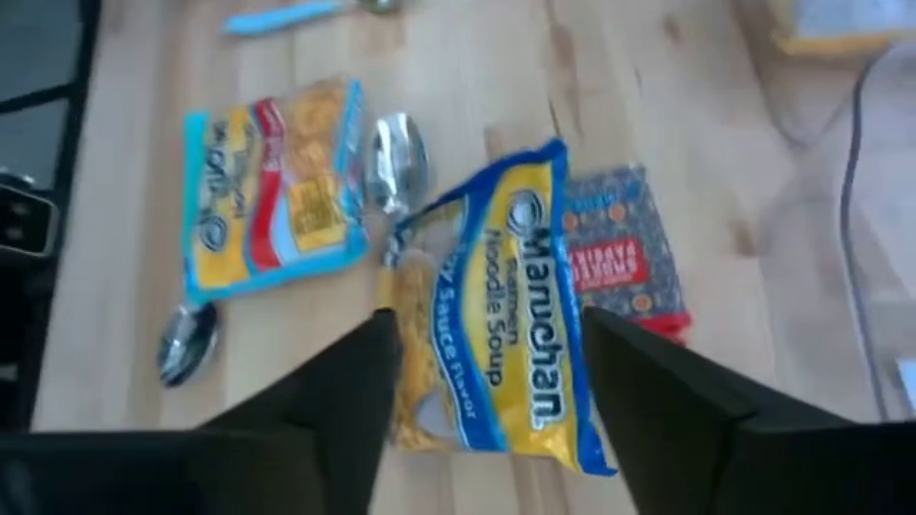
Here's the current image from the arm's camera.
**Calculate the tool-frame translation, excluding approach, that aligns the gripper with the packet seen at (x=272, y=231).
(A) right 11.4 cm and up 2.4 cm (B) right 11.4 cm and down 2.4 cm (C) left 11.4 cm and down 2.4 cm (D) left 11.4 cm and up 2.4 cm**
(C) left 11.4 cm and down 2.4 cm

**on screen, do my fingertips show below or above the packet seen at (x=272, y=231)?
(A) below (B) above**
(A) below

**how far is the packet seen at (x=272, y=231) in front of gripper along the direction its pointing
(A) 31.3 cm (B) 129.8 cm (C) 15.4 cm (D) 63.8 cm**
(C) 15.4 cm

